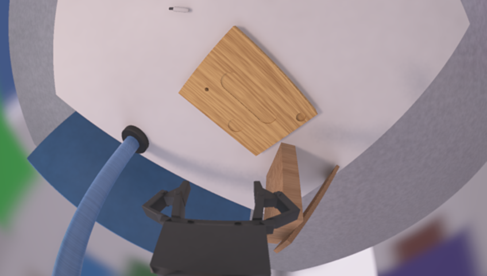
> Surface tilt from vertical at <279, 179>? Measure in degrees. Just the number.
0
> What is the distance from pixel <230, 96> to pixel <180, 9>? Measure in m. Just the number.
0.18
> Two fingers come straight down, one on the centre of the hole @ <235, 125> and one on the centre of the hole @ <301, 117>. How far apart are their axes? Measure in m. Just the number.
0.13
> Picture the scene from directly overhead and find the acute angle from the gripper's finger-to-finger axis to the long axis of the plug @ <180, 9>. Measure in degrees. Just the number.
16
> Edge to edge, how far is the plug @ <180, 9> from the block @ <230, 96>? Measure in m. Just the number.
0.08
